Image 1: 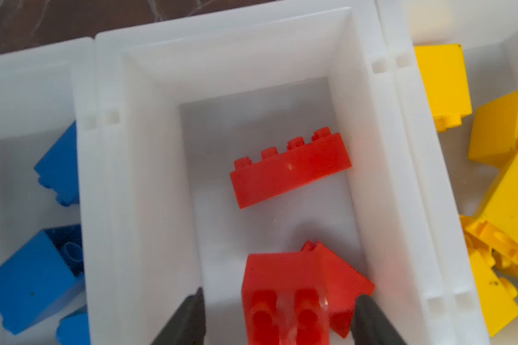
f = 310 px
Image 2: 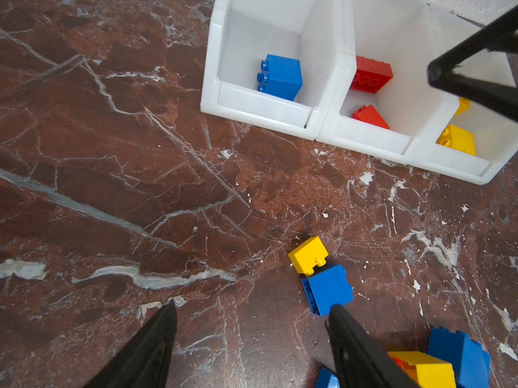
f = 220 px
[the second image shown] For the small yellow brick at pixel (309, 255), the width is 2.4 centimetres.
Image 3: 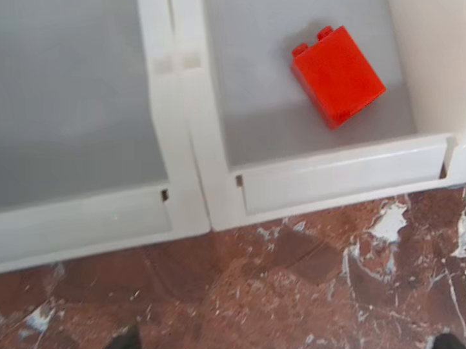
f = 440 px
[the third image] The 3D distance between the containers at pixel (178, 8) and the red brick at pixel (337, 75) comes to 9.1 centimetres.
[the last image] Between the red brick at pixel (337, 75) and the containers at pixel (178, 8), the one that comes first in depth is the containers.
